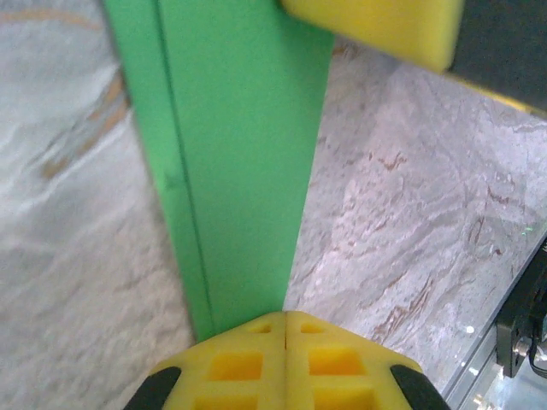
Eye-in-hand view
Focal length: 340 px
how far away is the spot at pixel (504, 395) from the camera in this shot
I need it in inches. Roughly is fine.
About 11 in from the camera.
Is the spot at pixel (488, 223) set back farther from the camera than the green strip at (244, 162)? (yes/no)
Yes.
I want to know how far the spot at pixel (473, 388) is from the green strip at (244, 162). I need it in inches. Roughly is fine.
Close to 10 in.
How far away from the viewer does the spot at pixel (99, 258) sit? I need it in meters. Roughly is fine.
Close to 0.06 m.
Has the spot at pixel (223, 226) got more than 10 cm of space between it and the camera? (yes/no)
No.
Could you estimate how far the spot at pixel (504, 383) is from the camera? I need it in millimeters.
278 mm or so.
